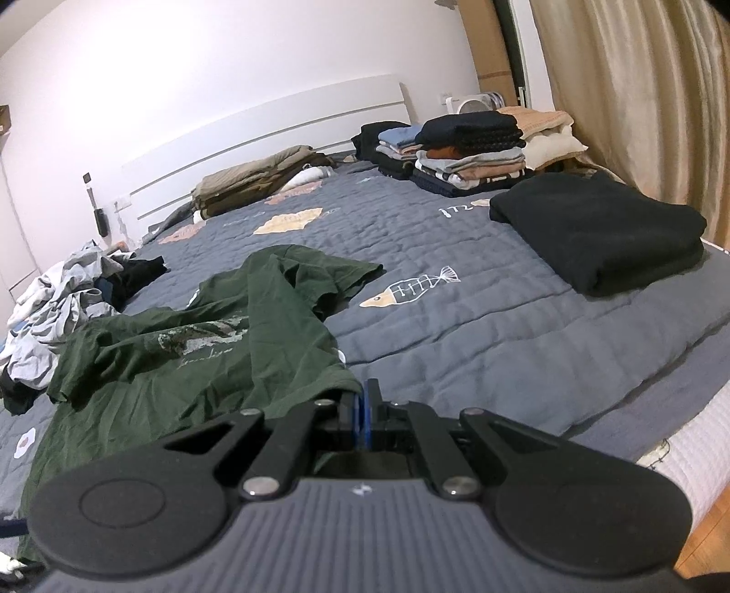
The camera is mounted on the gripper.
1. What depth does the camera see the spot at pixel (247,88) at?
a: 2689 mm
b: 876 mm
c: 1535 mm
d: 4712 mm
c
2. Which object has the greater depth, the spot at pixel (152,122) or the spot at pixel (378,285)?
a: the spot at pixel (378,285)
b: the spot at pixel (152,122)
b
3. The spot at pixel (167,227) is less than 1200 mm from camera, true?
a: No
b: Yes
a
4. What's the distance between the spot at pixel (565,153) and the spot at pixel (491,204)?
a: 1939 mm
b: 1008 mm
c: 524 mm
b
